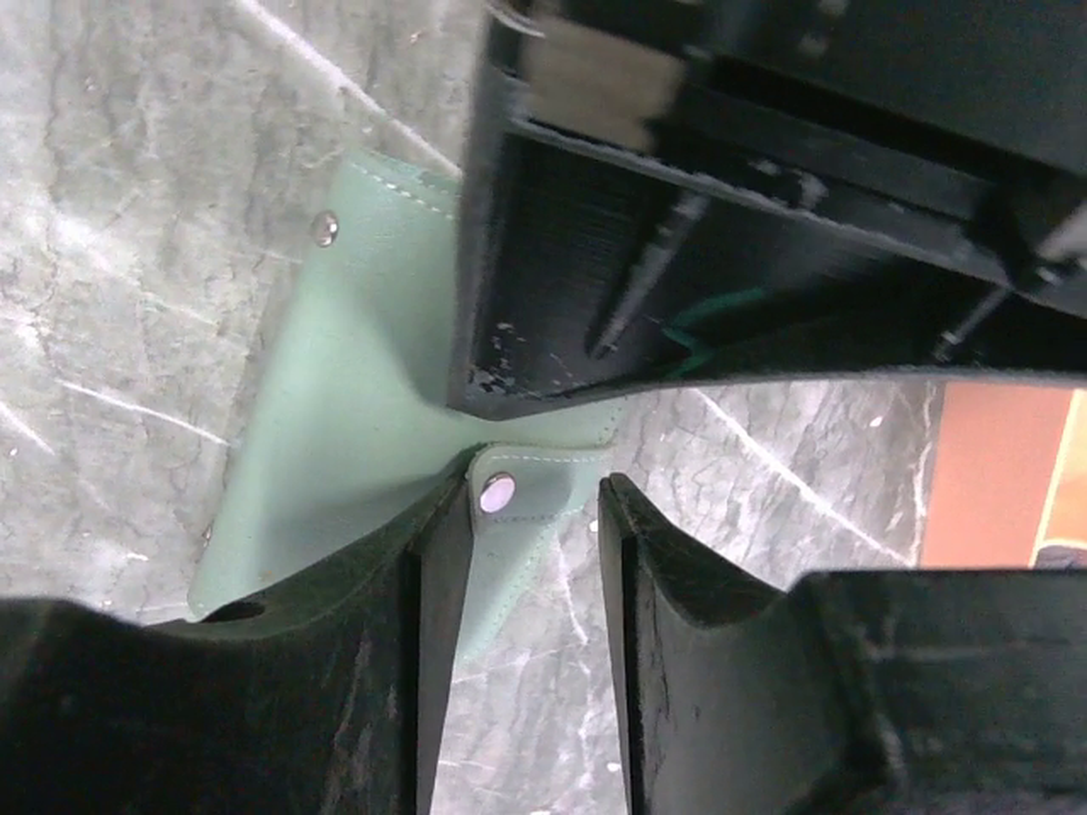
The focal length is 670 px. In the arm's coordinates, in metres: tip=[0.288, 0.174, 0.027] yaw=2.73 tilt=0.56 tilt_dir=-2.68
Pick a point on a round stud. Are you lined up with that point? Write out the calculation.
Round stud: at (500, 488)
Where the gripper would land: (532, 464)
Error right in the image ≈ -0.008 m
Error up in the image ≈ -0.005 m
Image right, in the arm's axes = (cos(yaw), sin(yaw)) = (cos(2.73), sin(2.73)) = (-0.916, 0.400)
Image up, in the arm's axes = (-sin(yaw), cos(yaw)) = (-0.400, -0.916)
Move = error right * image right + error up * image up = -0.008 * (-0.916, 0.400) + (-0.005) * (-0.400, -0.916) = (0.009, 0.001) m
Target = tip + move = (0.288, 0.174) + (0.009, 0.001) = (0.297, 0.175) m
Distance to move = sqrt(0.009^2 + 0.001^2) = 0.009 m
Lined up (within 0.02 m)? 0.009 < 0.02, so yes
